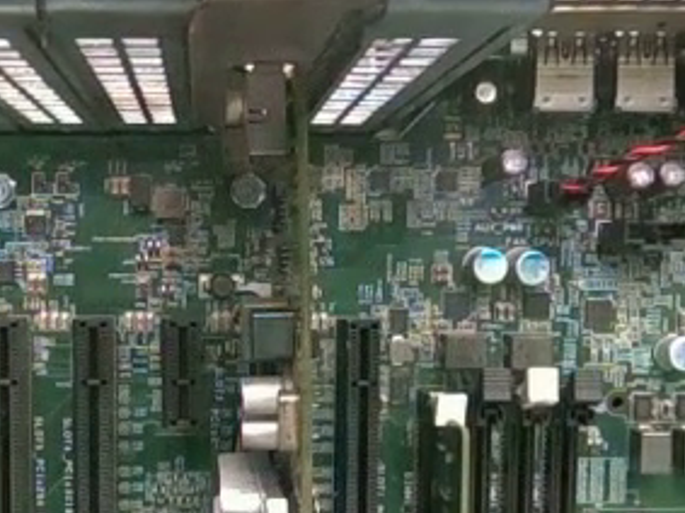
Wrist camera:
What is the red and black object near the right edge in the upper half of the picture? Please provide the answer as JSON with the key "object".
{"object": "twisted cable"}

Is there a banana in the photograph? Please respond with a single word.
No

Which object lies further away from the lens, the green motherboard at <599, 277> or the surface at <427, 56>?
the green motherboard at <599, 277>

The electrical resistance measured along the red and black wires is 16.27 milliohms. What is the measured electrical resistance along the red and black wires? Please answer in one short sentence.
The measured electrical resistance is 16.27 milliohms.

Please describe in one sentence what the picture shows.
The picture shows a view of the interior of a computer, with a green circuit board carrying dark expansion slots and many electronic components beneath vented metal at the top.

Compute the depth difference, the surface at <337, 494> minus the surface at <117, 32>.
9.9 cm

